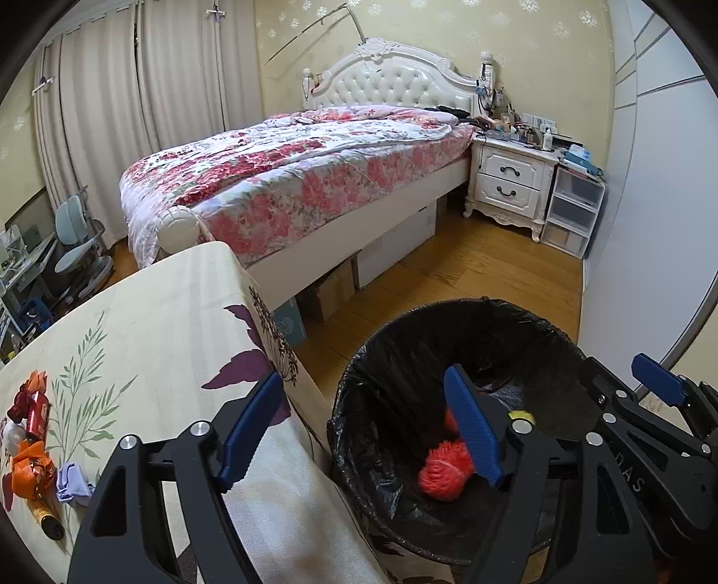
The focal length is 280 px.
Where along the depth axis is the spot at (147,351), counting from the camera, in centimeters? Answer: 18.2 cm
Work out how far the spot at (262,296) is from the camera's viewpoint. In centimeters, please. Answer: 74.0 cm
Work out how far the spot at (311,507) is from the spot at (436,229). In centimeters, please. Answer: 165.9 cm
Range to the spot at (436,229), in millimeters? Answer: 1600 mm
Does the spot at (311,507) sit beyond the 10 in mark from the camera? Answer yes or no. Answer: no
